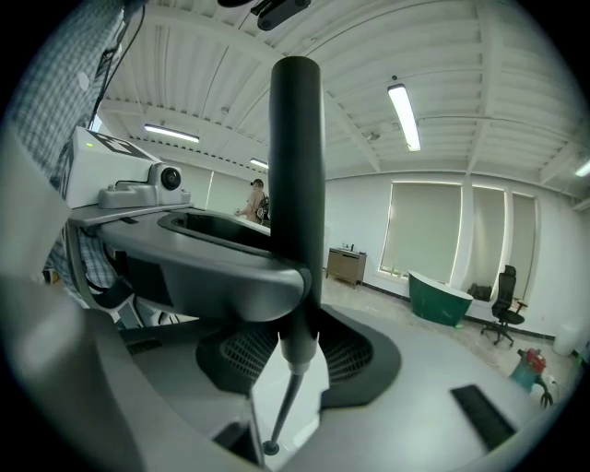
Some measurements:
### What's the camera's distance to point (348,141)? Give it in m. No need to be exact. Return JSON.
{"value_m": 2.1}

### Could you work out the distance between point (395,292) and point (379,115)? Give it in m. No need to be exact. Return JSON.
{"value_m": 3.2}

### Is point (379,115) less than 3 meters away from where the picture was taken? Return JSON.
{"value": true}

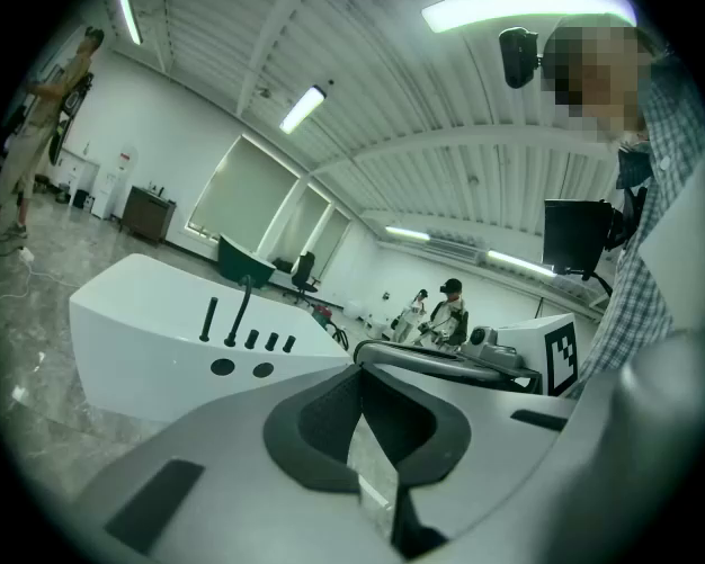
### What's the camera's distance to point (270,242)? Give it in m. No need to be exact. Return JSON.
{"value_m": 3.6}

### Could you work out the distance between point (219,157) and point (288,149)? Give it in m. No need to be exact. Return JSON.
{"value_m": 1.4}

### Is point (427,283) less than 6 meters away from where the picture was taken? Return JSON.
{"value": true}

